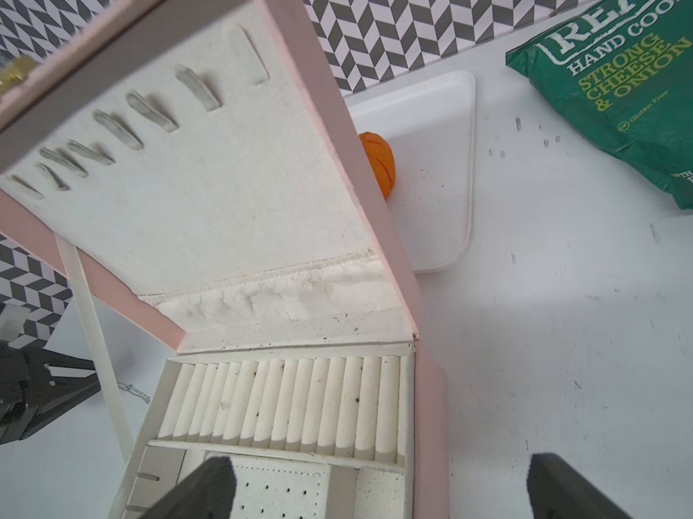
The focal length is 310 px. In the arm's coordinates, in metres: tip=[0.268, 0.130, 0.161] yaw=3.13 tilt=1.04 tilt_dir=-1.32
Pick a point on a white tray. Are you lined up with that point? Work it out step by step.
White tray: pixel (423, 118)
Going straight down, the gripper lands at: (437, 474)
Gap right in the image ~ 0.017 m (measured in the arm's xy plane; from this camera angle, the point appears left of the landing spot)
Gap up in the image ~ 0.358 m
Image right, in the arm's axes = (cos(yaw), sin(yaw)) = (cos(3.13), sin(3.13)) = (-1.000, 0.012)
Image up, in the arm's axes = (-sin(yaw), cos(yaw)) = (-0.012, -1.000)
Move = gap right * image right + gap up * image up = 0.017 * (-1.000, 0.012) + 0.358 * (-0.012, -1.000) = (-0.021, -0.358) m
Target = tip + move = (0.268, 0.130) + (-0.021, -0.358) = (0.247, -0.228) m
Length of the move = sqrt((-0.021)**2 + (-0.358)**2) = 0.359 m
Lined up (within 0.02 m)? 0.359 >= 0.02, so no
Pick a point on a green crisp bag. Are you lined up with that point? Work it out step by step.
Green crisp bag: pixel (660, 75)
Going straight down, the gripper lands at: (437, 474)
Gap right in the image ~ 0.208 m
Gap up in the image ~ 0.268 m
Image right, in the arm's axes = (cos(yaw), sin(yaw)) = (cos(3.13), sin(3.13)) = (-1.000, 0.012)
Image up, in the arm's axes = (-sin(yaw), cos(yaw)) = (-0.012, -1.000)
Move = gap right * image right + gap up * image up = 0.208 * (-1.000, 0.012) + 0.268 * (-0.012, -1.000) = (-0.211, -0.266) m
Target = tip + move = (0.268, 0.130) + (-0.211, -0.266) = (0.057, -0.136) m
Length of the move = sqrt((-0.211)**2 + (-0.266)**2) = 0.340 m
Lined up (within 0.02 m)? 0.340 >= 0.02, so no
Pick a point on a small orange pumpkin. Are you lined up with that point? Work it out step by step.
Small orange pumpkin: pixel (377, 148)
Going straight down, the gripper lands at: (437, 474)
Gap right in the image ~ -0.027 m
Gap up in the image ~ 0.271 m
Image right, in the arm's axes = (cos(yaw), sin(yaw)) = (cos(3.13), sin(3.13)) = (-1.000, 0.012)
Image up, in the arm's axes = (-sin(yaw), cos(yaw)) = (-0.012, -1.000)
Move = gap right * image right + gap up * image up = -0.027 * (-1.000, 0.012) + 0.271 * (-0.012, -1.000) = (0.024, -0.271) m
Target = tip + move = (0.268, 0.130) + (0.024, -0.271) = (0.292, -0.141) m
Length of the move = sqrt(0.024**2 + (-0.271)**2) = 0.272 m
Lined up (within 0.02 m)? 0.272 >= 0.02, so no
